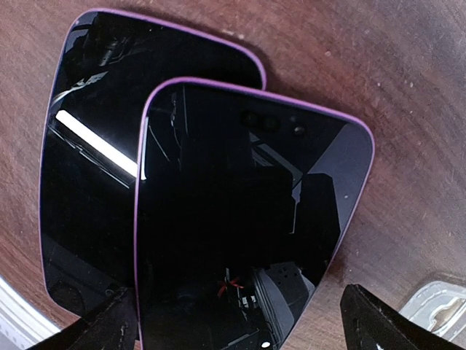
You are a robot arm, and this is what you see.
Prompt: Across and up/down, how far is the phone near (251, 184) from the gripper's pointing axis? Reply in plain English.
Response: To center the phone near (251, 184) on the tool axis, the gripper moves 0.3 cm right and 5.1 cm up.

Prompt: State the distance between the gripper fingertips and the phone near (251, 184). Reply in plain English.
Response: The separation between the fingertips and the phone near (251, 184) measures 5.2 cm.

